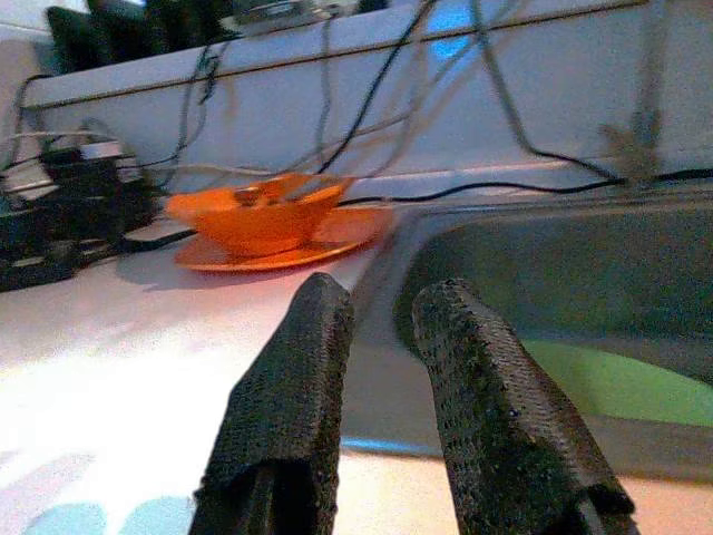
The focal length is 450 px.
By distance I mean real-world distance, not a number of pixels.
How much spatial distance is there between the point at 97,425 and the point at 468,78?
0.491 m

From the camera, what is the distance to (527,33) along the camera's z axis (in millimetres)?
485

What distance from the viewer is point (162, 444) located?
0.194 meters

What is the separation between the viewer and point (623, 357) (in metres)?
0.457

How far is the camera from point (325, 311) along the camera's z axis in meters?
0.083

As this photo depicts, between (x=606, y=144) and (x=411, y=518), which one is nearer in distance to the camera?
(x=411, y=518)

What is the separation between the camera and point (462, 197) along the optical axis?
566 millimetres

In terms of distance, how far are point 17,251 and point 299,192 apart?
0.287 meters

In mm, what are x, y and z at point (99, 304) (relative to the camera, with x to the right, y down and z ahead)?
(-218, 36, 376)

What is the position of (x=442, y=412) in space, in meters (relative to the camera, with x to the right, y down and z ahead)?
(0.016, 0.029, 0.086)

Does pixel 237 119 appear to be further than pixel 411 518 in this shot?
Yes

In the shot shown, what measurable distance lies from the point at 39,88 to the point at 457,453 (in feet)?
2.808

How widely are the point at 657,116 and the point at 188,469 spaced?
0.525 m

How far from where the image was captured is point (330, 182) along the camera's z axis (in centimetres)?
47.0

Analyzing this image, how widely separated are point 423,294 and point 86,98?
769 mm

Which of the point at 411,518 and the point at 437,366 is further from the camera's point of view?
the point at 411,518

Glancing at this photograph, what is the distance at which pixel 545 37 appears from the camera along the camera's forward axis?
1.582 ft

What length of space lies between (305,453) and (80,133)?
794 millimetres

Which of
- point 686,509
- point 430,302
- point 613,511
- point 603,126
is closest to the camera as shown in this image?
point 613,511

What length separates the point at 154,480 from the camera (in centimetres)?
17.4

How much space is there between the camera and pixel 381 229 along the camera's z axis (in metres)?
0.482

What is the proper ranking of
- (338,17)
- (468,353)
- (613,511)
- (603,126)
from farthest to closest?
(338,17) → (603,126) → (468,353) → (613,511)

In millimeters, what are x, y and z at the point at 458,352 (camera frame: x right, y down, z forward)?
(18, 16, 80)
